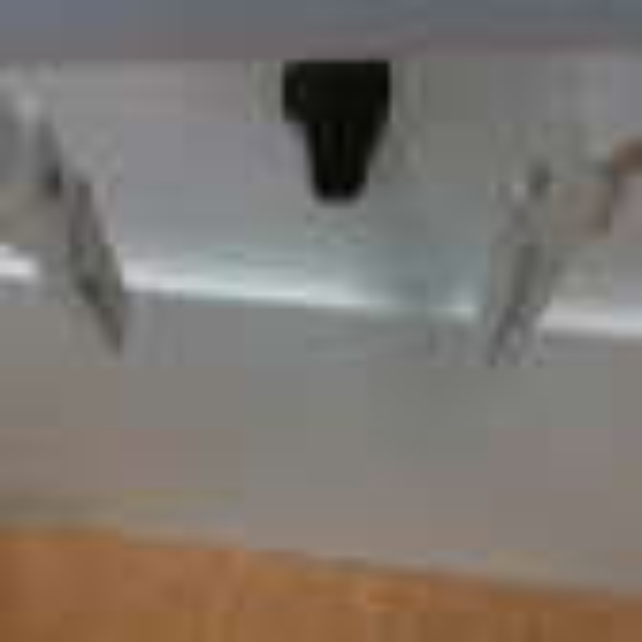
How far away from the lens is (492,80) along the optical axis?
309 millimetres

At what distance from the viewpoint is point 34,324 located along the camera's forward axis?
41.9 cm

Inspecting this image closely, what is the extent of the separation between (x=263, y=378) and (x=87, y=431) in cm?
13.8

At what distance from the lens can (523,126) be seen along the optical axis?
0.321m

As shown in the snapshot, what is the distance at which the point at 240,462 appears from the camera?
0.504 metres

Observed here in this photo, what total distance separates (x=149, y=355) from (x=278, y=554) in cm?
23.7

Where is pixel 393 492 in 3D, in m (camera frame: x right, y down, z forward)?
(0.041, 0.108, 0.509)

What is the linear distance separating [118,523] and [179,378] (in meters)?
0.205

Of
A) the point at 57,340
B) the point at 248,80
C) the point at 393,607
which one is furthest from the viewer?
the point at 393,607

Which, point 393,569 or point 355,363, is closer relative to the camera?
point 355,363

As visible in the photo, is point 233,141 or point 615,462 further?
point 615,462

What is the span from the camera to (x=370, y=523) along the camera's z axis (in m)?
0.543

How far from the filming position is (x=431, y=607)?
0.581m

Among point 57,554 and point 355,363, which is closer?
point 355,363

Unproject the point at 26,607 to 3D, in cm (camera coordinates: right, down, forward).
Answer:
(-21.9, 20.8, 59.1)

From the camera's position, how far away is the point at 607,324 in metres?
0.372

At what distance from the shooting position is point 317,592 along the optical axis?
589 millimetres

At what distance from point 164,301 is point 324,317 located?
0.260ft

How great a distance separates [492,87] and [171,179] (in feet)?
0.471

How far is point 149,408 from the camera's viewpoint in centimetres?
46.8

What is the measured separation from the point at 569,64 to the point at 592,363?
0.502ft

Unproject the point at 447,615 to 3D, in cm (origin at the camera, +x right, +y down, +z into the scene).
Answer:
(8.5, 21.0, 57.9)

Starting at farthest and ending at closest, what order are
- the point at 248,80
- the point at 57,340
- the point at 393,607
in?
the point at 393,607 → the point at 57,340 → the point at 248,80
